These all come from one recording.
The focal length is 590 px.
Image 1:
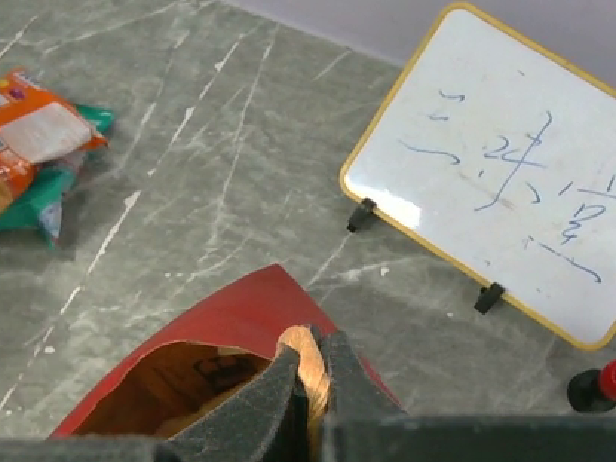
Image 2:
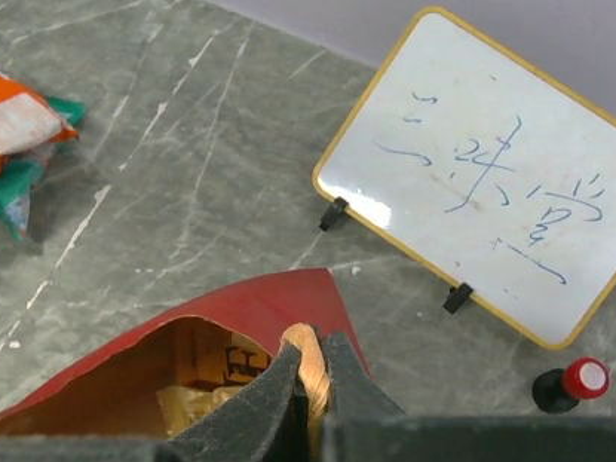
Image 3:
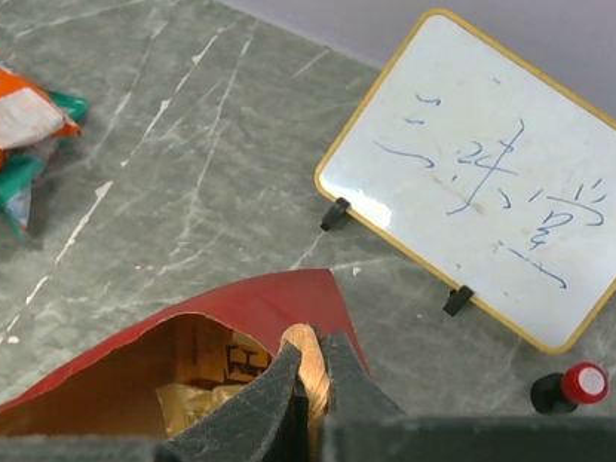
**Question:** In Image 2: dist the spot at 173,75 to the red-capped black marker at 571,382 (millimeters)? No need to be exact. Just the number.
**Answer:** 518

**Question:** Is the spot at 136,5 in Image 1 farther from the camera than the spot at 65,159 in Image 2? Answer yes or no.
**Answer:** yes

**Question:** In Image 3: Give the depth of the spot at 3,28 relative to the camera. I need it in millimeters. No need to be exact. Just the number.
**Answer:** 669

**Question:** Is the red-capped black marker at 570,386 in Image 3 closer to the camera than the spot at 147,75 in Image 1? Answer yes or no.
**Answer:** yes

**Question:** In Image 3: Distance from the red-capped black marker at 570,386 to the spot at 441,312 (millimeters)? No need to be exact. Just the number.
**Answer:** 139

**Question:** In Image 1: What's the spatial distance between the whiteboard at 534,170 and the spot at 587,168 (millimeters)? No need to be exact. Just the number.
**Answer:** 46

